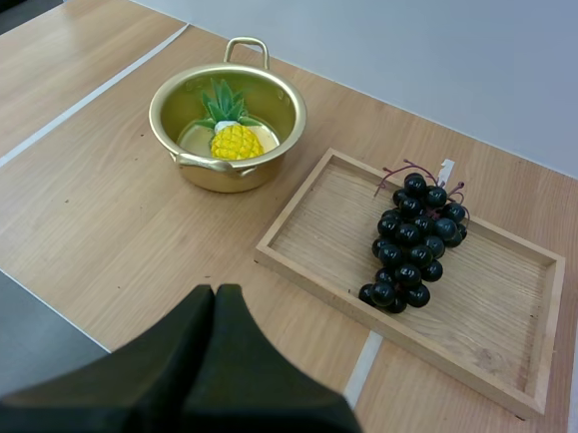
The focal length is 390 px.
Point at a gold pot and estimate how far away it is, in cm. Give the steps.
Location: (273, 101)
Edge pixels: (195, 68), (271, 178)
Size in the image = sqrt((271 - 195)^2 + (178 - 68)^2) = 134 px
Real size ≈ 15.9 cm
Depth = focal length * real size / size in the image = 390 * 15.9 / 134 = 46.3 cm
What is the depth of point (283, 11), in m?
0.528
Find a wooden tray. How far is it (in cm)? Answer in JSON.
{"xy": [485, 328], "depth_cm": 34.5}
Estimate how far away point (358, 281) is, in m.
0.366
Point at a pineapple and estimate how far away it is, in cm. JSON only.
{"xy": [235, 143], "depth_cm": 40.0}
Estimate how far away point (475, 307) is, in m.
0.356
